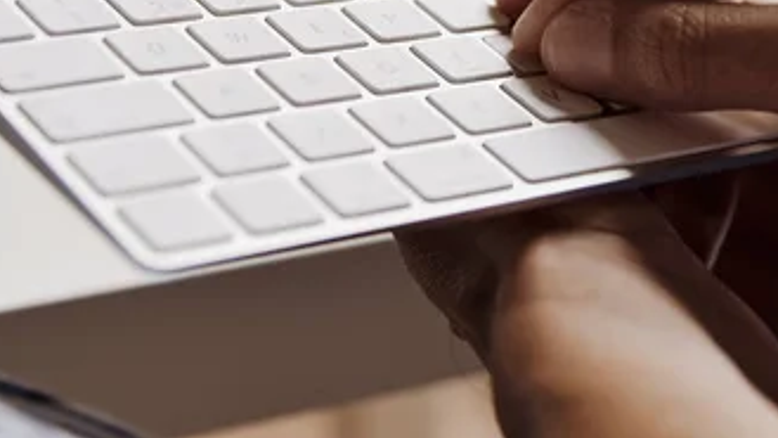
The distance between the camera and the spot at pixel (178, 176) comes out to 0.53 meters.
The white keyboard at (299, 76) is at a depth of 0.56 meters.
The scene depth at the keyboard key at (616, 143) is 0.56 meters.
The range from the camera to the spot at pixel (275, 41) is 0.58 meters.
The spot at pixel (318, 181) sits 0.53 meters from the camera.
